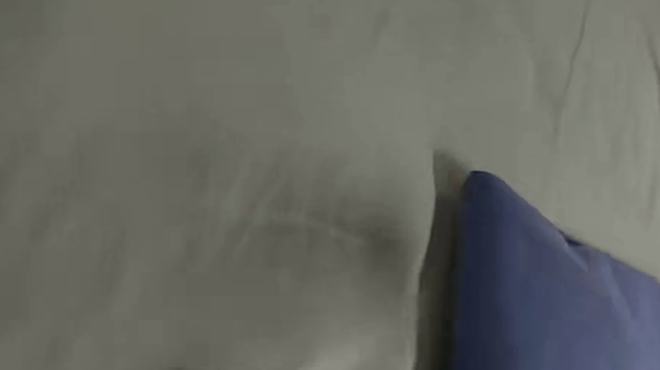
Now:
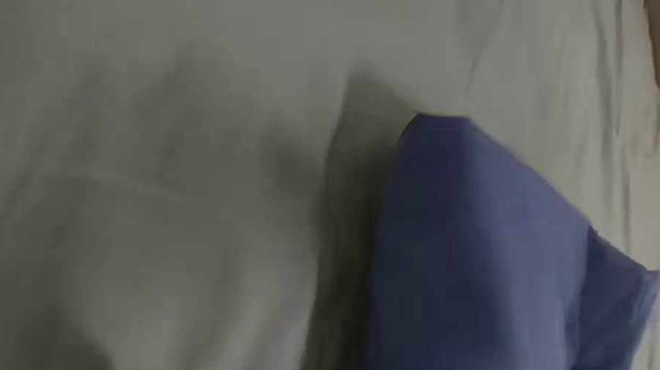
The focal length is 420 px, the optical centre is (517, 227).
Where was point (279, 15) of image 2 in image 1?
[403, 103]
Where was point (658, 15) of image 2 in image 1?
out of view
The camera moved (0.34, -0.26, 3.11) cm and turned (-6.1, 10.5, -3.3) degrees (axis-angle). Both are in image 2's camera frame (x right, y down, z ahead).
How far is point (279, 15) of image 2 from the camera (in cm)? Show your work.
In image 1: (403, 103)
Lens distortion: too large to triangulate
Estimated depth ≈ 9.2 cm
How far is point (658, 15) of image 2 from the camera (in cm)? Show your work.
In image 1: out of view, so can't triangulate
Estimated depth ≈ 94.1 cm
